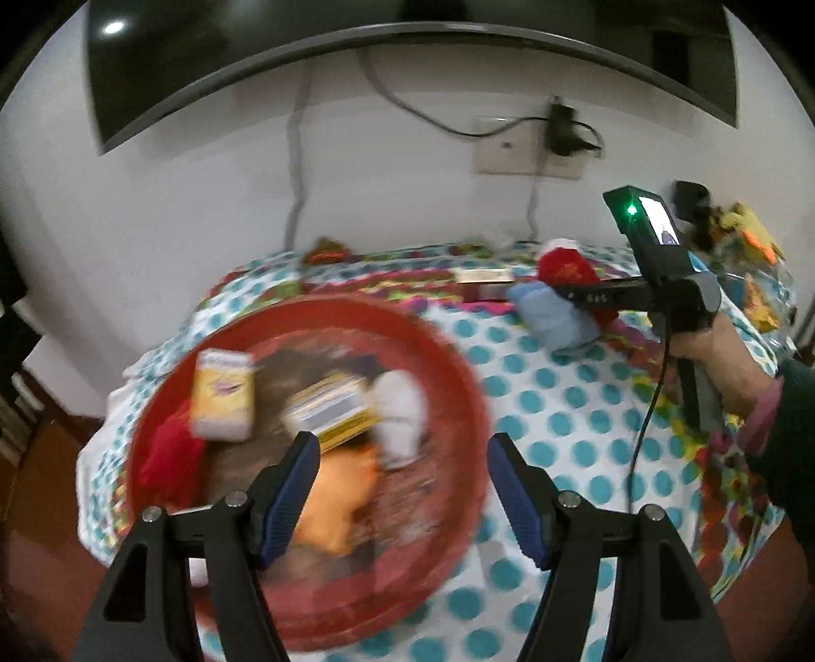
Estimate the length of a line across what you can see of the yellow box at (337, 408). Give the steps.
Physical span ~ 5.4 cm
Edges: (290, 434), (369, 392)
Span in pixels = sqrt((369 - 290)**2 + (434 - 392)**2) = 89 px
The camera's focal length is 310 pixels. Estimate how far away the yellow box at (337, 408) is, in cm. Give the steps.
Depth = focal length * physical span / span in pixels = 310 * 5.4 / 89 = 18.8 cm
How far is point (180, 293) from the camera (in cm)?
49.1
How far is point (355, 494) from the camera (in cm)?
17.8
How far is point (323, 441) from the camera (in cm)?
17.5
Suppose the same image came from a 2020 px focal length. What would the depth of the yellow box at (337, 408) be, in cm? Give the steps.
Depth = focal length * physical span / span in pixels = 2020 * 5.4 / 89 = 122.6 cm
